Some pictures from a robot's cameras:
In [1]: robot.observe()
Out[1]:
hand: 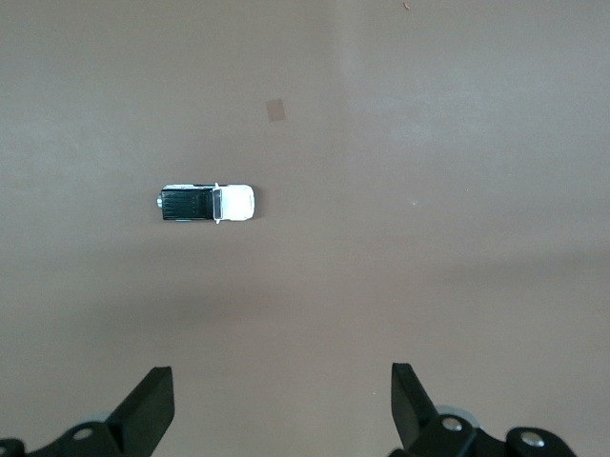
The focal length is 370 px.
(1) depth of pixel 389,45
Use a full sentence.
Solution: Pixel 389,45 sits 517 millimeters from the camera.
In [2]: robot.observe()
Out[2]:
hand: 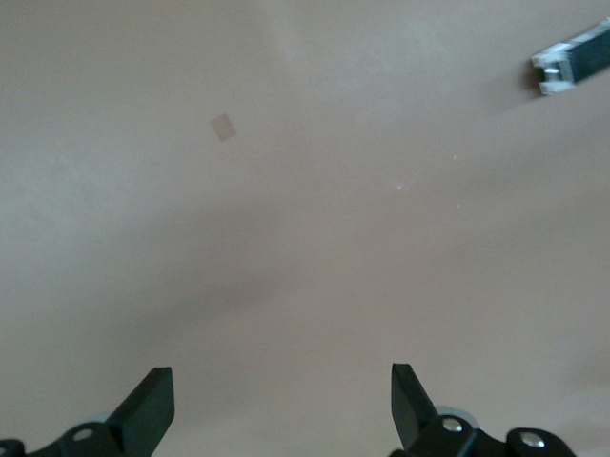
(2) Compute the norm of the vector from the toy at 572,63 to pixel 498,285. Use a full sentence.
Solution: In the real scene, the toy at 572,63 and pixel 498,285 are separated by 307 millimeters, point to point.
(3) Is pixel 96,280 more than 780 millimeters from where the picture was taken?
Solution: no
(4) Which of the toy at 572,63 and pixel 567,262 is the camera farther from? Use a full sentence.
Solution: Given the toy at 572,63 and pixel 567,262, the farther one from the lens is pixel 567,262.
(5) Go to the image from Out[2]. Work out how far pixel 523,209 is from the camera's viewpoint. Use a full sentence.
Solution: Pixel 523,209 lies at roughly 515 millimeters from the camera.
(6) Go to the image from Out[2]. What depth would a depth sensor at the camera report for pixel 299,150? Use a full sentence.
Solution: Pixel 299,150 sits 484 millimeters from the camera.
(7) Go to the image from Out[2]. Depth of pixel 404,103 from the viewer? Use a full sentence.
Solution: The depth at pixel 404,103 is 473 millimeters.
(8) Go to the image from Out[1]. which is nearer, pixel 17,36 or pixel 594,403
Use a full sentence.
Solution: Between pixel 594,403 and pixel 17,36, the nearer to the camera turns out to be pixel 17,36.
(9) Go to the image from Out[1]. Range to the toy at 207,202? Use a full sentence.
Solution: From where the picture was taken, the toy at 207,202 is about 511 millimeters away.
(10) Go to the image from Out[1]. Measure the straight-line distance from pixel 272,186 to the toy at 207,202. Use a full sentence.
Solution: distance from pixel 272,186 to the toy at 207,202 is roughly 98 millimeters
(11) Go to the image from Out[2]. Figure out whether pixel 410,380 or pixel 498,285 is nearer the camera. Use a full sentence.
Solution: Between pixel 498,285 and pixel 410,380, the one closer to the camera is pixel 410,380.
